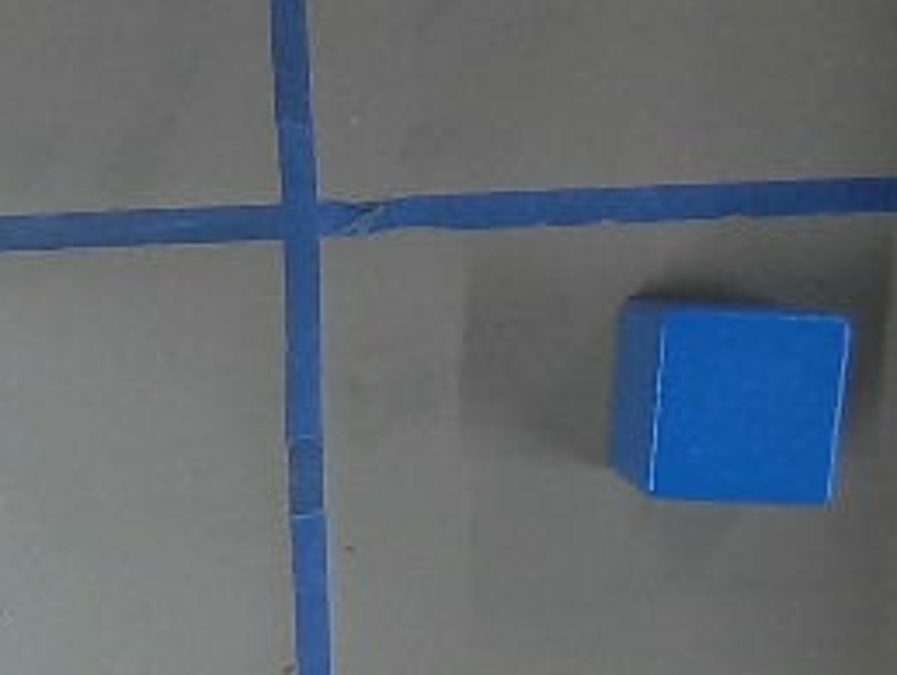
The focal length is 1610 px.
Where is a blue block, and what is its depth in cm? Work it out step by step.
Location: (728, 391)
Edges: (618, 396), (843, 413)
Size in pixels = √((843 - 618)² + (413 - 396)²) = 226 px
True size ≈ 5.9 cm
Distance = focal length · true size / size in pixels = 1610 · 5.9 / 226 = 42.0 cm
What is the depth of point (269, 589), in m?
0.476
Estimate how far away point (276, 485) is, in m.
0.469
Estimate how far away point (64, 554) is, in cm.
47.3
